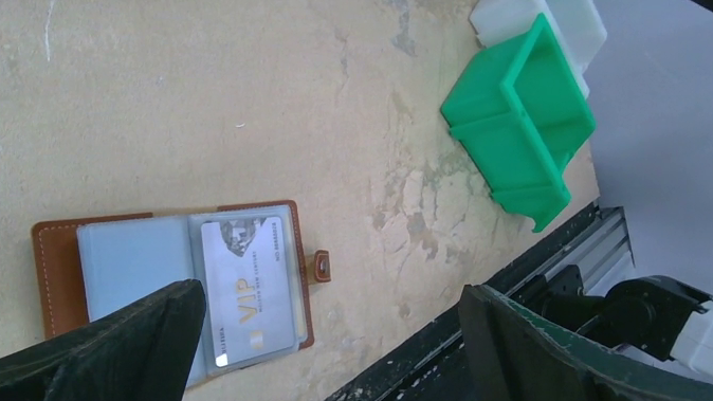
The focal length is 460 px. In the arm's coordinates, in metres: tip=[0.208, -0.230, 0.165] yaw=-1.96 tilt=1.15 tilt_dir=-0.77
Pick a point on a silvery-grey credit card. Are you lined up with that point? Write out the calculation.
Silvery-grey credit card: pixel (247, 276)
Going straight down, the gripper lands at: (170, 291)
Error right in the image ≈ 0.042 m
Error up in the image ≈ 0.009 m
Image right, in the arm's axes = (cos(yaw), sin(yaw)) = (cos(-1.96), sin(-1.96)) = (-0.379, -0.925)
Image up, in the arm's axes = (-sin(yaw), cos(yaw)) = (0.925, -0.379)
Move = error right × image right + error up × image up = 0.042 × (-0.379, -0.925) + 0.009 × (0.925, -0.379) = (-0.008, -0.042) m
Target = tip + move = (0.208, -0.230) + (-0.008, -0.042) = (0.200, -0.272) m
Distance to move = √((-0.008)² + (-0.042)²) = 0.043 m
Lined up (within 0.02 m)? 0.043 ≥ 0.02, so no
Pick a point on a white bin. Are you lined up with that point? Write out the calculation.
White bin: pixel (505, 12)
Going straight down, the gripper lands at: (170, 291)
Error right in the image ≈ 0.294 m
Error up in the image ≈ 0.281 m
Image right, in the arm's axes = (cos(yaw), sin(yaw)) = (cos(-1.96), sin(-1.96)) = (-0.379, -0.925)
Image up, in the arm's axes = (-sin(yaw), cos(yaw)) = (0.925, -0.379)
Move = error right × image right + error up × image up = 0.294 × (-0.379, -0.925) + 0.281 × (0.925, -0.379) = (0.148, -0.378) m
Target = tip + move = (0.208, -0.230) + (0.148, -0.378) = (0.356, -0.608) m
Distance to move = √(0.148² + (-0.378)²) = 0.406 m
Lined up (within 0.02 m)? 0.406 ≥ 0.02, so no
